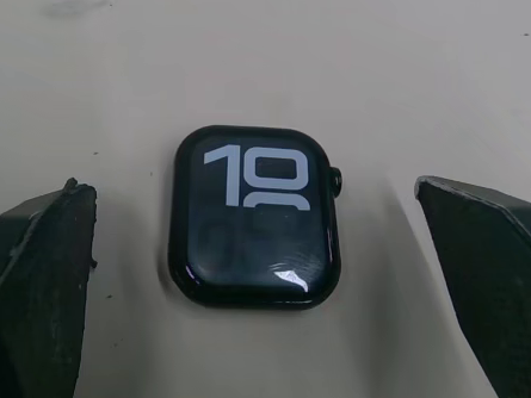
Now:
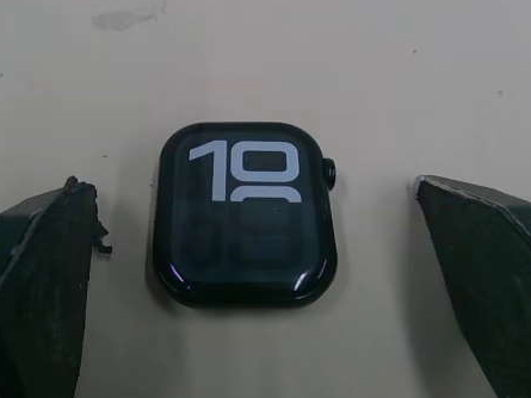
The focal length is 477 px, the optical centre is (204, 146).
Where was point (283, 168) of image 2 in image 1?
moved
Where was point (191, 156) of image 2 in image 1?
moved
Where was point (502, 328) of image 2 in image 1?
on the gripper
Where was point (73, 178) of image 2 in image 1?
on the gripper
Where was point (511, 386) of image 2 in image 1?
on the gripper
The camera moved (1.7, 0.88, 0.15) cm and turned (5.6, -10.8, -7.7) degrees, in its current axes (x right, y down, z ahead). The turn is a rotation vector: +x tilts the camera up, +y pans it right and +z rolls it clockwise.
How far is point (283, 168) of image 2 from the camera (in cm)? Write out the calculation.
Match in image 1: it moved, so can't triangulate
Depth ~ 9.9 cm
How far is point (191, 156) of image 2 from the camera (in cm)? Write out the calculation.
Match in image 1: it moved, so can't triangulate
Depth ~ 10.1 cm
